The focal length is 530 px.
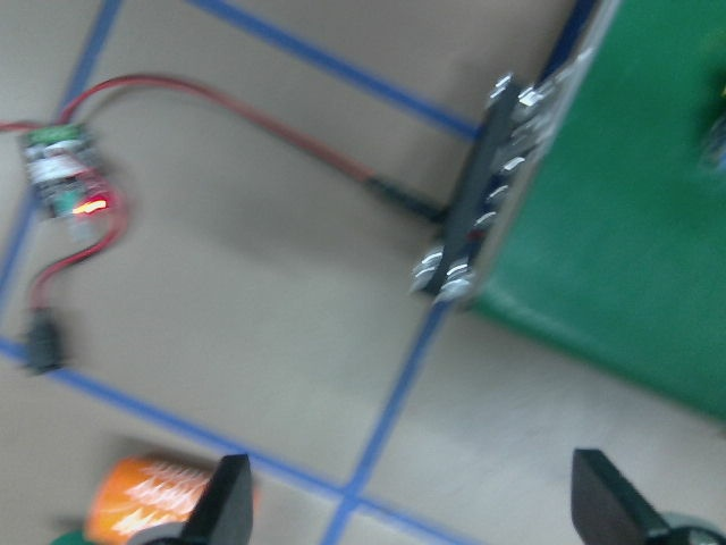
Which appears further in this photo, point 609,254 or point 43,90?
point 43,90

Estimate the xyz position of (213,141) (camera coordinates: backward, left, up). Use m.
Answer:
(-0.306, 0.089, 0.078)

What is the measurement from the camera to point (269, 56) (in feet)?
0.992

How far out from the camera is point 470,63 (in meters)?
0.304

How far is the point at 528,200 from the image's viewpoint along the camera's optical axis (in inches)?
9.43

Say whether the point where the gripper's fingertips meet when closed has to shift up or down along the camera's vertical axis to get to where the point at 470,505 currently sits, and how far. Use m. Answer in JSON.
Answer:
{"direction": "down", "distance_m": 0.087}

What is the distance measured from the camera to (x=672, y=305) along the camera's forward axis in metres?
0.244

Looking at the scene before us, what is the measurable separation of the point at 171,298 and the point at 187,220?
47 mm

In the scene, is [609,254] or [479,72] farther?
[479,72]

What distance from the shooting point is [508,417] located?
12.76 inches

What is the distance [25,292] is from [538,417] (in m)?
0.319

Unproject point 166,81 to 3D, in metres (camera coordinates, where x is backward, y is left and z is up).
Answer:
(-0.302, 0.115, 0.111)

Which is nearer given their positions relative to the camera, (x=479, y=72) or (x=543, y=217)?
(x=543, y=217)

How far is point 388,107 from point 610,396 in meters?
0.221

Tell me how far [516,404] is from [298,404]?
134mm

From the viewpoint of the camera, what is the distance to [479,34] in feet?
0.993

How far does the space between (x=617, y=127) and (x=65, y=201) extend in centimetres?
29.4

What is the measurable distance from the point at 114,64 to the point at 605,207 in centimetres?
27.6

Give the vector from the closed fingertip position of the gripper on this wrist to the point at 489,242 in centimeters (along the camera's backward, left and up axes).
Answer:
(-8.1, -4.4, 7.2)

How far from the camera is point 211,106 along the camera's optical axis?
0.304m

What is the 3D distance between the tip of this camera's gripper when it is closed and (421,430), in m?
0.170

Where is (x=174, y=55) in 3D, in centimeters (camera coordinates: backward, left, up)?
(-30.1, 11.0, 12.6)

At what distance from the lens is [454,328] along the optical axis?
1.044 feet

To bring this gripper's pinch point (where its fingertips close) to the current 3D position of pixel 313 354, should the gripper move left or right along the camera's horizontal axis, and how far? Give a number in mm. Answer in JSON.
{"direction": "left", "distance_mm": 44}

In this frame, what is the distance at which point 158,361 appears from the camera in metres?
0.318
